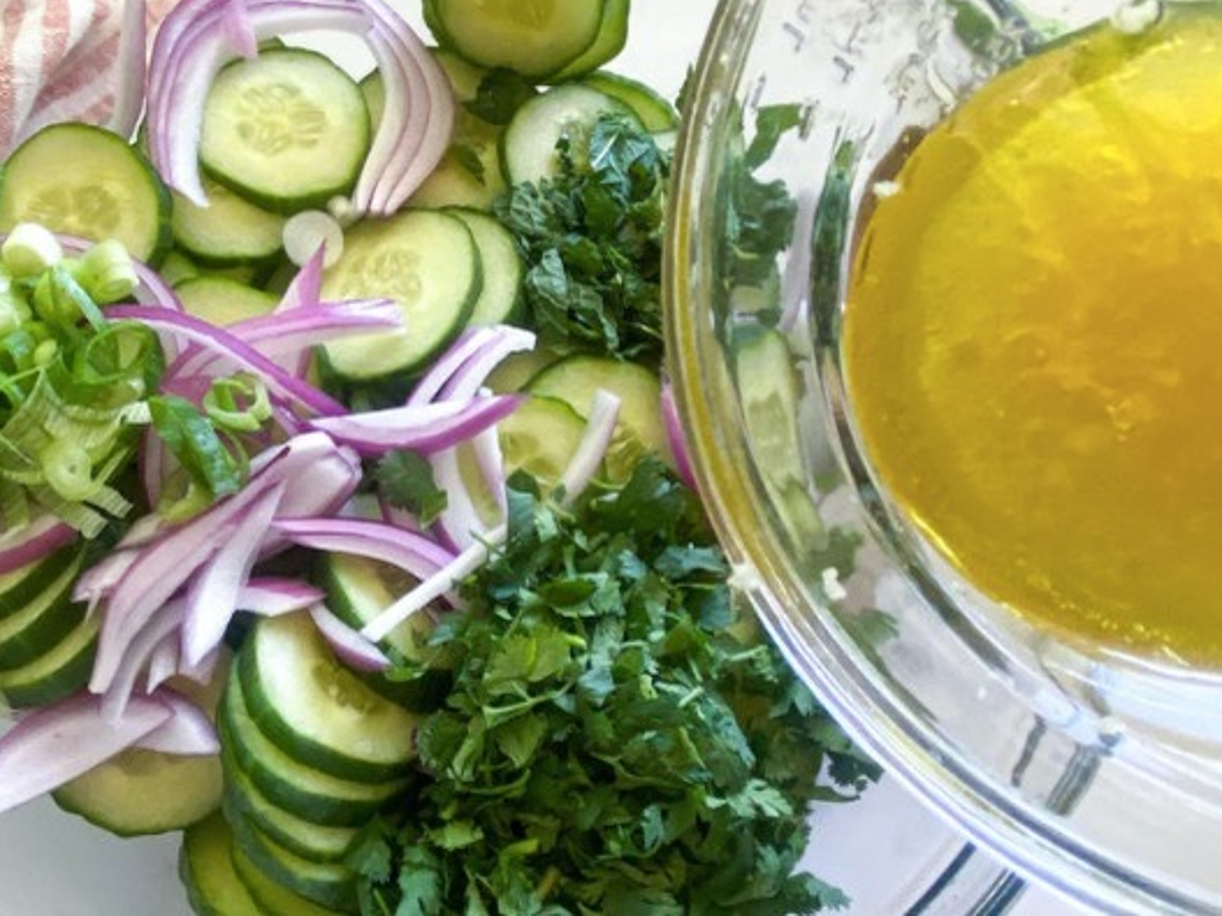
The object referred to as the sliced red onion at (228, 353) is roughly 5 centimeters long.
The sliced cucumber at (297, 775) appears at a camera distance of 55 centimeters.
